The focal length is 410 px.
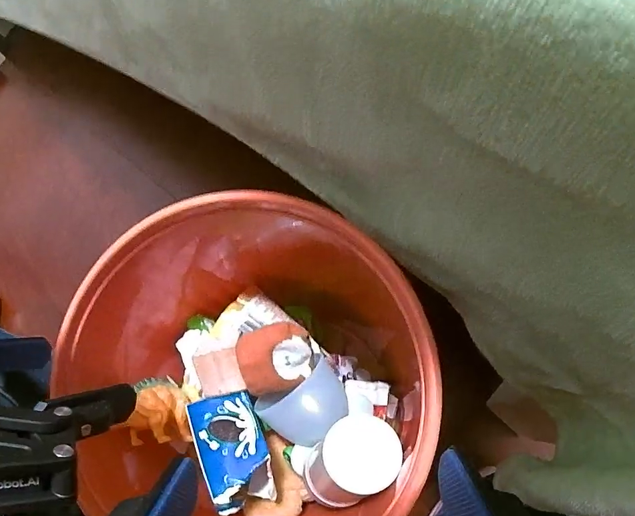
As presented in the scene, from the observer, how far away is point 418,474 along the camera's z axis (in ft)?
0.555

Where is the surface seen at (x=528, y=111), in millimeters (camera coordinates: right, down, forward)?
(47, -36, 81)

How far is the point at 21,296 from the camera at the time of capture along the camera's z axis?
59.5 cm

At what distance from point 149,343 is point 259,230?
0.455 ft

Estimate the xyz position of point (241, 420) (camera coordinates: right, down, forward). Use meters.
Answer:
(-0.054, 0.111, 0.266)

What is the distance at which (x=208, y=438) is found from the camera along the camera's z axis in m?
0.259

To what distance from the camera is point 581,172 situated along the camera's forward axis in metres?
0.080

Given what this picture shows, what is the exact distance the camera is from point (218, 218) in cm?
25.6

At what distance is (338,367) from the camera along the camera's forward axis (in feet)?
1.038

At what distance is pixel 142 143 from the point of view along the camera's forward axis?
0.647 metres

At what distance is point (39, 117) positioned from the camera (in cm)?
78.7

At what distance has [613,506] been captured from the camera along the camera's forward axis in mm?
118

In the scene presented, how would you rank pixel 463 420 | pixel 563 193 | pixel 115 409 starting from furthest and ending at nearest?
pixel 463 420 > pixel 115 409 > pixel 563 193

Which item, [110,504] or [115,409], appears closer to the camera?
[115,409]

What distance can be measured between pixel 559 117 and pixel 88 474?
0.294 metres

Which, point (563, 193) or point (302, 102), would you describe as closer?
point (563, 193)

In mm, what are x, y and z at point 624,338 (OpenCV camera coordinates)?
(97, 19, 102)

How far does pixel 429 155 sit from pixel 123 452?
0.903ft

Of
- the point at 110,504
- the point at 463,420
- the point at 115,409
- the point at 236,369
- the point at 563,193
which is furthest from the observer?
the point at 463,420

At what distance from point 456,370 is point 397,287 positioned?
0.279 m

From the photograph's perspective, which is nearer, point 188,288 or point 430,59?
point 430,59

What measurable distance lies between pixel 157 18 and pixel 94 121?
0.642 metres

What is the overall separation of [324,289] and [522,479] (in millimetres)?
196
